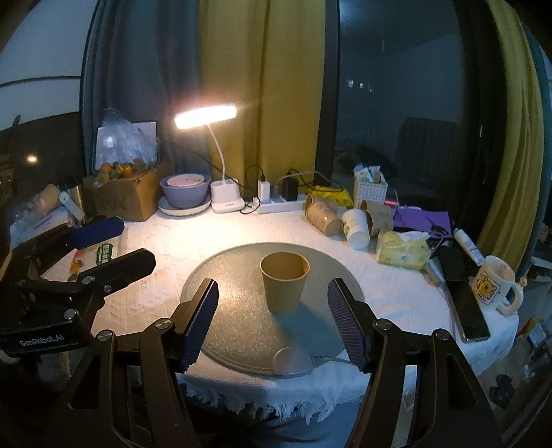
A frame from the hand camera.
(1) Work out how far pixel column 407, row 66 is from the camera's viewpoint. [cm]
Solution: 67
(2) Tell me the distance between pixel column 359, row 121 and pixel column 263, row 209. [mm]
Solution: 548
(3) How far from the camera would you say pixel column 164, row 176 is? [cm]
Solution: 64
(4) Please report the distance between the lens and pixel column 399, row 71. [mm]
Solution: 680
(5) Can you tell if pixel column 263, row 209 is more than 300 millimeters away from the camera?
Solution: yes
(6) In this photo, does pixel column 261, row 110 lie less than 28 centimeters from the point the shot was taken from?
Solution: no
